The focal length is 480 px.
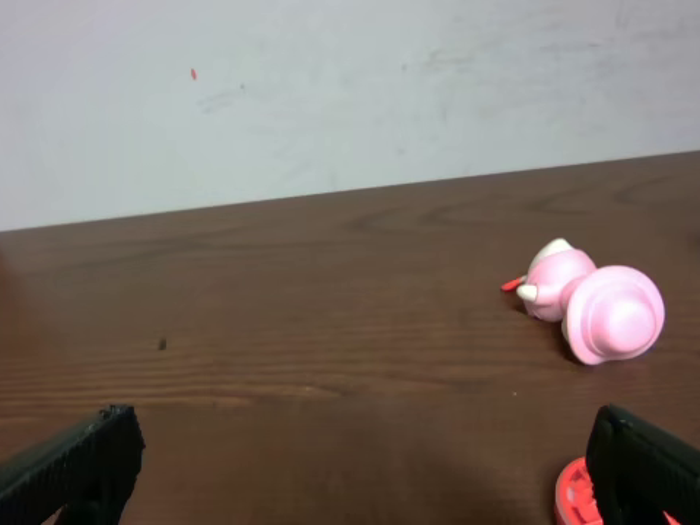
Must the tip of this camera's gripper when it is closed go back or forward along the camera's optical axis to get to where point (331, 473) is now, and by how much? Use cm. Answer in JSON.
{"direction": "forward", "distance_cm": 18.1}

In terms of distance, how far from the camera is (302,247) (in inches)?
20.14

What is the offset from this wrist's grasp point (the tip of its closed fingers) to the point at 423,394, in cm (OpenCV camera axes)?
(4.9, 5.5, 22.2)

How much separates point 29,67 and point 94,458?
63.7 centimetres

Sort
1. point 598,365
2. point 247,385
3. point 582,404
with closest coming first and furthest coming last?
point 582,404 → point 598,365 → point 247,385

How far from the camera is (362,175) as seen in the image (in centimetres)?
60.9

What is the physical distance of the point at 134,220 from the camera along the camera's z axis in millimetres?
643

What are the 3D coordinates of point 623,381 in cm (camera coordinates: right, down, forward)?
(17.6, 7.7, 30.1)

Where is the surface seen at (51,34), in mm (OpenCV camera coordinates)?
(-338, -258, 535)

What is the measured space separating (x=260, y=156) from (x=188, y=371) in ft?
1.041

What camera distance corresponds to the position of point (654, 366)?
308 millimetres

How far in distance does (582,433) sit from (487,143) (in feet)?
1.285

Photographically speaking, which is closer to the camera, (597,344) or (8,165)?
(597,344)

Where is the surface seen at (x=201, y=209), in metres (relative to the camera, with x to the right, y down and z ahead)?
(-0.200, -0.072, 0.644)

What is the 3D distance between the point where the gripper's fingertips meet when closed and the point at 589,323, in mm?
251

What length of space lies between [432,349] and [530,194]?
0.902 ft

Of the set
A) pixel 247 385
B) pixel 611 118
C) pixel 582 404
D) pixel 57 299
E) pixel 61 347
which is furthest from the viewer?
pixel 611 118

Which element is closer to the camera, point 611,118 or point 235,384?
point 235,384

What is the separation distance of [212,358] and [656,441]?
34.9cm

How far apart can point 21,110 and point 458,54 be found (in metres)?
0.532

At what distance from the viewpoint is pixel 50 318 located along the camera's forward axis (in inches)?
18.34

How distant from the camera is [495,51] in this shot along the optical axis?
521mm

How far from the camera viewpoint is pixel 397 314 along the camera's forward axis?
39.3 cm

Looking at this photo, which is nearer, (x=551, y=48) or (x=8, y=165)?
(x=551, y=48)

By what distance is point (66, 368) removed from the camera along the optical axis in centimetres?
39.5

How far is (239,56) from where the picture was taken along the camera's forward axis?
21.15 inches

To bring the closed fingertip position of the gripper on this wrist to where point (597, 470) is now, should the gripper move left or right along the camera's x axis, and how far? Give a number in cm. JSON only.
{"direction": "right", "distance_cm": 4.8}
